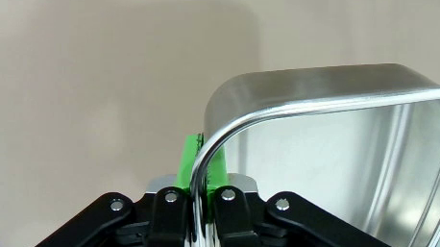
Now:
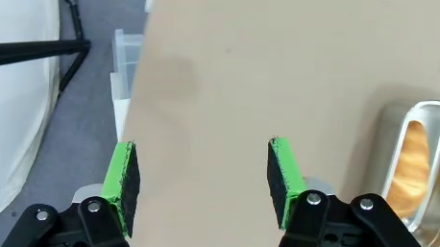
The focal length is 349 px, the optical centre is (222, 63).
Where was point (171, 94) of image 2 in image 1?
out of view
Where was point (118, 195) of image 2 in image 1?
on the gripper
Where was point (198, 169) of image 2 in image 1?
[13, 106]
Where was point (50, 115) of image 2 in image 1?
hidden
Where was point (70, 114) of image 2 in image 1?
hidden
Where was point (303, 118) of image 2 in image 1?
[88, 33]
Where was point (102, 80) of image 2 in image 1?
hidden
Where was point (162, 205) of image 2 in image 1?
[1, 146]
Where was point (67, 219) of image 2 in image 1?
on the gripper
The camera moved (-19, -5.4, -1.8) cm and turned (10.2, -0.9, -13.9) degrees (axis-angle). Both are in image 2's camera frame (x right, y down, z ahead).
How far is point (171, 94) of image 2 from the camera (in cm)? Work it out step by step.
Same point in image 1: out of view, so can't triangulate
Depth ≈ 30.5 cm
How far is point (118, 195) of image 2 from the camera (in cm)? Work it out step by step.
Same point in image 1: it moves with the camera, so can't triangulate
Depth ≈ 10.4 cm
